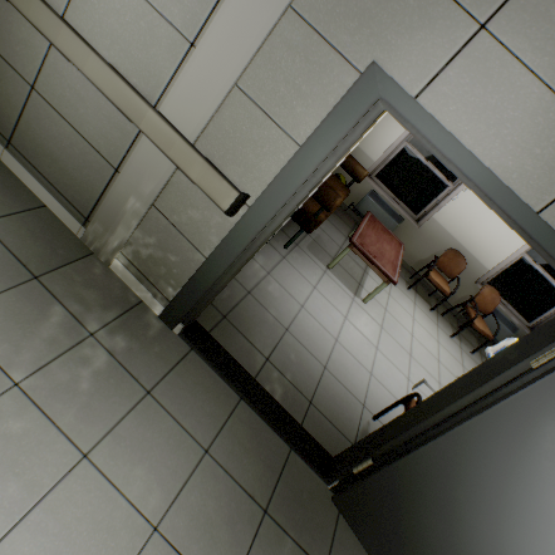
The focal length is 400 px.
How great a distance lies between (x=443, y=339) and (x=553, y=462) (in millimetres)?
4266

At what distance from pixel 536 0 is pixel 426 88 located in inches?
21.3

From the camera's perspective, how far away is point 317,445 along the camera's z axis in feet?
10.3

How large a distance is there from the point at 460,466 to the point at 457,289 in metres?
5.29

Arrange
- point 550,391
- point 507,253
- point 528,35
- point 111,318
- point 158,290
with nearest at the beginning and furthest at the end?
point 528,35, point 550,391, point 111,318, point 158,290, point 507,253

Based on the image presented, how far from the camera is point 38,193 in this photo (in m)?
2.94

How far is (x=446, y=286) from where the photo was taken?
656cm

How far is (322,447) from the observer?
317 centimetres

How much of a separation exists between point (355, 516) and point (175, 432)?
1344 millimetres

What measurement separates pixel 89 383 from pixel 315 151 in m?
1.82

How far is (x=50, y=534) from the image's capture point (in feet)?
6.15

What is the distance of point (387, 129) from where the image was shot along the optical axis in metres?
6.51

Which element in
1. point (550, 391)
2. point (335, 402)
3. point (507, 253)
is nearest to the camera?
point (550, 391)

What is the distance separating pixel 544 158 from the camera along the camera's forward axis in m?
1.80

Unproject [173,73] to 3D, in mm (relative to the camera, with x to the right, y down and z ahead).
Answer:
(-606, -1200, 2247)

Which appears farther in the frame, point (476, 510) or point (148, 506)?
point (476, 510)

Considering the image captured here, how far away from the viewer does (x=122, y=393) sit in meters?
2.46

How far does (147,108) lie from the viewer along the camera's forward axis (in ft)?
7.69

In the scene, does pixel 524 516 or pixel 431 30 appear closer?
pixel 431 30

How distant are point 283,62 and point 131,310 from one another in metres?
1.91

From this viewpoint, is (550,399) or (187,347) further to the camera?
(187,347)

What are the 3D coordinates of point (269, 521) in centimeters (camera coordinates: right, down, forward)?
(-5, 143, 256)

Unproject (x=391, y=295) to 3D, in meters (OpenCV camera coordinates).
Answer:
(1.71, 0.24, 6.05)
